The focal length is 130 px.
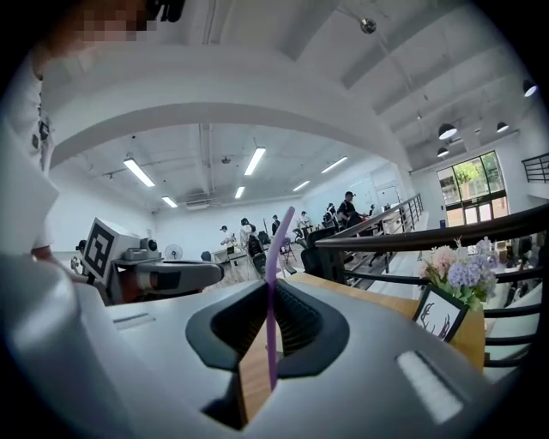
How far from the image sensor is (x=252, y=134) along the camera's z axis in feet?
9.45

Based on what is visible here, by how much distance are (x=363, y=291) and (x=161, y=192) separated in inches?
230.10

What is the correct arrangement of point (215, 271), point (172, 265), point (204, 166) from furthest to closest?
point (204, 166) > point (215, 271) > point (172, 265)

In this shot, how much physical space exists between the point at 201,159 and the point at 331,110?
9.983 ft

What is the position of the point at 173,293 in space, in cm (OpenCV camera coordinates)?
(-11.2, 8.6, 11.1)

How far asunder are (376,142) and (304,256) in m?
2.55

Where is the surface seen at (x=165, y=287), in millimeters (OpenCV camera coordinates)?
(-119, 78, 108)

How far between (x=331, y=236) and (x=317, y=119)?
1207mm

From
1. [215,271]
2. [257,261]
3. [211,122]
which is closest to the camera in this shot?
[215,271]

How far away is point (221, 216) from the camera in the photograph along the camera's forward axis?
18.273ft

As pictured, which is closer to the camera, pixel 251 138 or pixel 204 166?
pixel 251 138

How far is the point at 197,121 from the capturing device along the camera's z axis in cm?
82.7

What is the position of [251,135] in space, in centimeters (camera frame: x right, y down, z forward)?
(-54.5, -207.8, 293.2)

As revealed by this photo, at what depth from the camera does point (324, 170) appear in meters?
4.72

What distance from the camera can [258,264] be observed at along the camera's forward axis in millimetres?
2570

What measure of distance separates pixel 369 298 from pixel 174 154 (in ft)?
13.11

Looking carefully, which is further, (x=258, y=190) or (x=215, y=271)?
(x=258, y=190)

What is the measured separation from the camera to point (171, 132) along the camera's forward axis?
73.69 inches

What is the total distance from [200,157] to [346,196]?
12.559 ft

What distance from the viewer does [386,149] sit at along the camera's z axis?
2207 mm

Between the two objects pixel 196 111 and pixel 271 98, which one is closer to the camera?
pixel 196 111

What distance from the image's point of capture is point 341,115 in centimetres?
143.3

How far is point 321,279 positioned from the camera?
0.84m
